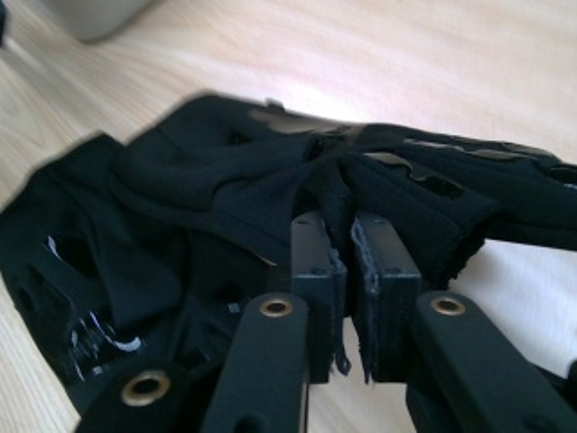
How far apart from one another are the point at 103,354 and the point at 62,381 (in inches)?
0.97

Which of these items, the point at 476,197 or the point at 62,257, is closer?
the point at 476,197

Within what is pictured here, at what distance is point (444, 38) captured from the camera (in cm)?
22.9

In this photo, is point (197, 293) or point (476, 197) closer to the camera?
point (476, 197)

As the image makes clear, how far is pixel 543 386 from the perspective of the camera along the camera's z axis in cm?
5.0

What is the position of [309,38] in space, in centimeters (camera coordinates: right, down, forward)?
(1.4, -11.6, 25.6)

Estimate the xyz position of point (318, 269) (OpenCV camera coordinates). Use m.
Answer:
(0.006, 0.010, 0.077)

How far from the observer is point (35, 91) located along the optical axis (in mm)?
297

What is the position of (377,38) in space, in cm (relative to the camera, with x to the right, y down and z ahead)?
(5.6, -11.1, 24.1)

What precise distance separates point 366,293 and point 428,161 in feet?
0.187

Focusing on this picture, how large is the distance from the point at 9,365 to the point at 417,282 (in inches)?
8.38

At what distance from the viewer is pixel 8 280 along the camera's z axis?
20.0cm

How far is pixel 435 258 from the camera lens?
9.4cm

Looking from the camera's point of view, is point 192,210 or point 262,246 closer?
point 262,246

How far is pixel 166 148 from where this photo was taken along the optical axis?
0.655 ft

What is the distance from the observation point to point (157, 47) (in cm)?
28.8

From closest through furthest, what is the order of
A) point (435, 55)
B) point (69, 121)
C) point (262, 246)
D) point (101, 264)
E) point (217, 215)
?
point (262, 246)
point (217, 215)
point (101, 264)
point (435, 55)
point (69, 121)

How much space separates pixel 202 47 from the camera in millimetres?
277

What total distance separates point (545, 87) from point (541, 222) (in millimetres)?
145

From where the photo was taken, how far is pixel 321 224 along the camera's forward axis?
0.100m

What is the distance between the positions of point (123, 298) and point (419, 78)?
0.192 metres

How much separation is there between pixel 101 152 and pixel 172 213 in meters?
0.081

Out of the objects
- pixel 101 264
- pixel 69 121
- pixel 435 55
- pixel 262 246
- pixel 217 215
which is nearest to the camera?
pixel 262 246
